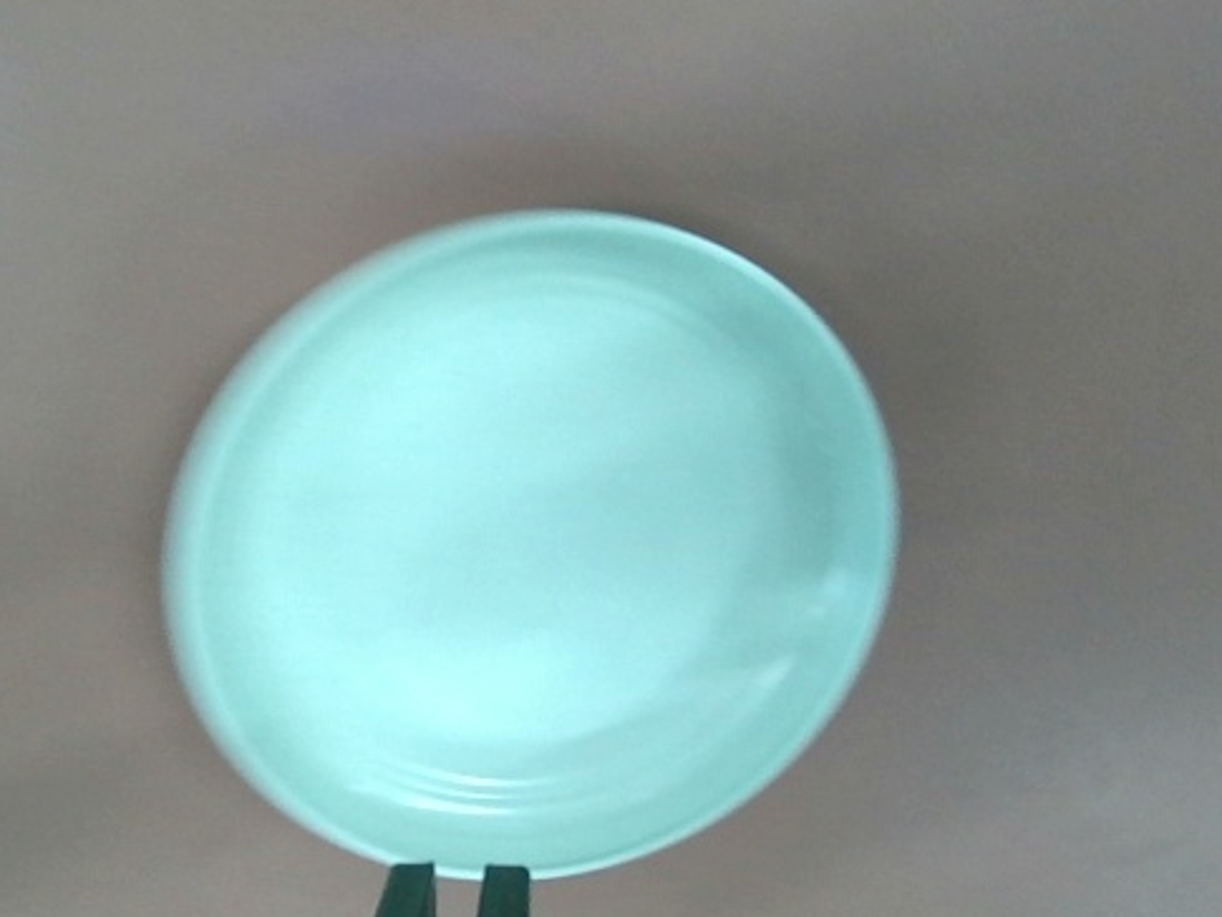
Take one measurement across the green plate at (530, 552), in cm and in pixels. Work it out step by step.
True span ≈ 19.8 cm
Edges: (167, 544), (893, 544)
Span in the image = 893 - 167 = 726 px
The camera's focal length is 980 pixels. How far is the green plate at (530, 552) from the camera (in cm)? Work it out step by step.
Depth = focal length × true span / span in the image = 980 × 19.8 / 726 = 26.7 cm
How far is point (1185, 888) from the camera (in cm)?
40.9
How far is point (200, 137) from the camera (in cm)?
22.7
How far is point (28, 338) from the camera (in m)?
0.238
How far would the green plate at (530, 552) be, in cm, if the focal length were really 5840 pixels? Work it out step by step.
Depth = focal length × true span / span in the image = 5840 × 19.8 / 726 = 159.3 cm
